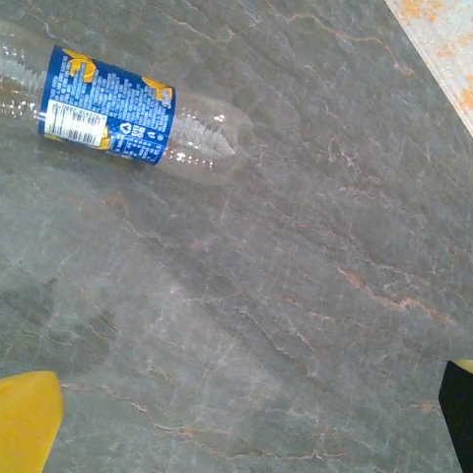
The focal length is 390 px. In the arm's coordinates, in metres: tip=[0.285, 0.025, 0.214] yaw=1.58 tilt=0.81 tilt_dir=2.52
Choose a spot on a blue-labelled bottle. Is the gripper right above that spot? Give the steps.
Blue-labelled bottle: pixel (0, 73)
Going straight down, the gripper lands at: (98, 332)
Error right in the picture ≈ -0.070 m
Error up in the picture ≈ 0.150 m
Picture right, in the arm's axes = (cos(yaw), sin(yaw)) = (cos(1.58), sin(1.58)) = (-0.009, 1.000)
Picture up, in the arm's axes = (-sin(yaw), cos(yaw)) = (-1.000, -0.009)
Move = error right × picture right + error up × picture up = -0.070 × (-0.009, 1.000) + 0.150 × (-1.000, -0.009) = (-0.149, -0.071) m
Target = tip + move = (0.285, 0.025) + (-0.149, -0.071) = (0.136, -0.046) m
Length of the move = √((-0.149)² + (-0.071)²) = 0.165 m
Lined up (within 0.02 m)? 0.165 ≥ 0.02, so no
